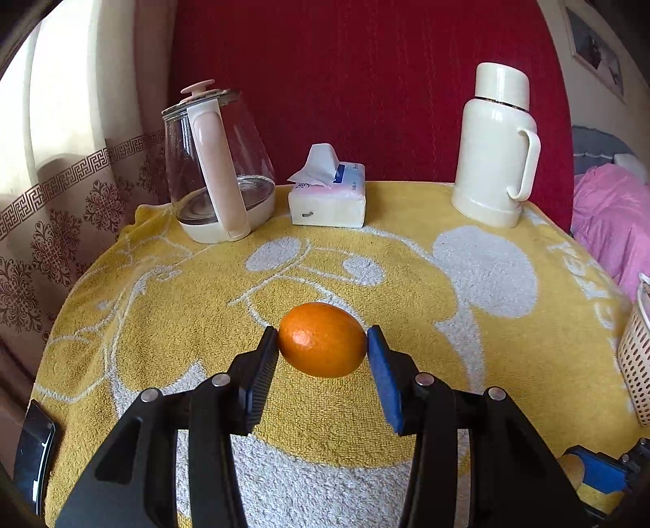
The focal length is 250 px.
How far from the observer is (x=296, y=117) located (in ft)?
2.350

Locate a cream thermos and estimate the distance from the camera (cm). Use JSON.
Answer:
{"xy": [495, 146], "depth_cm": 24.4}

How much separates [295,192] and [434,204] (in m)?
0.213

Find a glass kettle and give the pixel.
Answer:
[215, 171]

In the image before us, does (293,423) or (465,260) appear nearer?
(293,423)

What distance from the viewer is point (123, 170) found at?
0.515 metres

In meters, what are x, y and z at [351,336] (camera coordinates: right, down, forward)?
(0.013, 0.032, 0.112)

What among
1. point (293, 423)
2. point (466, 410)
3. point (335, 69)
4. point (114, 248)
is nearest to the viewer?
point (466, 410)

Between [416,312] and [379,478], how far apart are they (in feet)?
0.431

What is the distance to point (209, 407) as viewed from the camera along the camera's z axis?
0.062 metres

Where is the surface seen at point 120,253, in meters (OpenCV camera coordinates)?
(-0.287, -0.021, 0.270)

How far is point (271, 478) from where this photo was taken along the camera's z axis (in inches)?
4.00

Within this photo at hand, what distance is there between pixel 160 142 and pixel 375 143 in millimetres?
770

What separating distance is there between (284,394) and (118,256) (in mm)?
306

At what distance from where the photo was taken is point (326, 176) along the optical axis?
1.023 ft

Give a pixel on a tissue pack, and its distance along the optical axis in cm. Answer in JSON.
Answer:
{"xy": [329, 195], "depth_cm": 28.5}

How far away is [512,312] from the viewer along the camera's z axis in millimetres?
178

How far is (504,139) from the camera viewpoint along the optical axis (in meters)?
0.230

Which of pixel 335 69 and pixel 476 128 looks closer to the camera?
pixel 476 128

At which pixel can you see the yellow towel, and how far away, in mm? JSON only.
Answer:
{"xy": [162, 325], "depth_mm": 190}

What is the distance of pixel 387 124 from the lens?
2.311ft
